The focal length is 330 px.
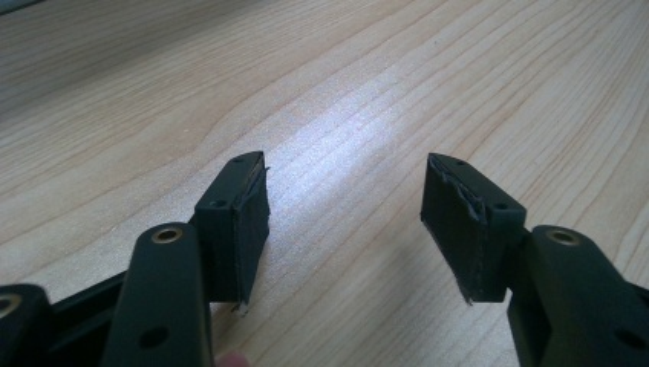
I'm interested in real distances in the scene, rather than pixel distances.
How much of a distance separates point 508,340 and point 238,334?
8.8cm

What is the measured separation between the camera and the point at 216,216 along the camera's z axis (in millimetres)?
71

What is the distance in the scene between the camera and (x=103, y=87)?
0.391ft

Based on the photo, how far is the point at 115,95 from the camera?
119mm

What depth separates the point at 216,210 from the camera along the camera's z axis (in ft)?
0.231

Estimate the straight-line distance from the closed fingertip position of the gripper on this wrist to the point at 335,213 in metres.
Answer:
0.018

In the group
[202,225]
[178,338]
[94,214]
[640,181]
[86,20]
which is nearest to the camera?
[178,338]

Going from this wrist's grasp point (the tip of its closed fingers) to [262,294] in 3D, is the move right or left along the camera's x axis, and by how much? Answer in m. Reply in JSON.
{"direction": "left", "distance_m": 0.024}

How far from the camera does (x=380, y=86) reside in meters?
0.142

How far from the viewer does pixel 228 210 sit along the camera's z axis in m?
0.070

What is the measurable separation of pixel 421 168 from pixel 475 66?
6.7 cm

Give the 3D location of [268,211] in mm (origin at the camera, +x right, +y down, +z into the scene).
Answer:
(-19, 9, 110)

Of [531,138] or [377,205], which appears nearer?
[377,205]

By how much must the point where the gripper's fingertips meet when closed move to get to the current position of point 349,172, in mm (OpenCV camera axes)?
(5, 0, 17)

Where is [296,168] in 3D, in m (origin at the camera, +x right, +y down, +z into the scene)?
(-0.010, -0.005, 0.121)

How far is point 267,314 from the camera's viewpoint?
0.100 m

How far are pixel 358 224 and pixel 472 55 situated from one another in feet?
0.348

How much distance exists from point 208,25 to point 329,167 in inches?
3.16

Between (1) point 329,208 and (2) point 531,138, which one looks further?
(2) point 531,138

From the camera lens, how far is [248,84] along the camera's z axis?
0.131 meters

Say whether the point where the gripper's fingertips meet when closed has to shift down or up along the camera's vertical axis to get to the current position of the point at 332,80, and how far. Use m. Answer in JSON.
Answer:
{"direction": "up", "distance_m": 0.039}

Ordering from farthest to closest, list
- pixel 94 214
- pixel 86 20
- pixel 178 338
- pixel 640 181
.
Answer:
pixel 640 181 → pixel 86 20 → pixel 94 214 → pixel 178 338

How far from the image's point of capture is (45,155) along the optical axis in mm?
107

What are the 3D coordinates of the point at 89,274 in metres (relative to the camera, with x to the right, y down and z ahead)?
(-0.069, 0.027, 0.096)

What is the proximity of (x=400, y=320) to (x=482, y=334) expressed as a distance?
1.14 inches

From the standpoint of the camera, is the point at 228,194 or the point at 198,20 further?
the point at 198,20
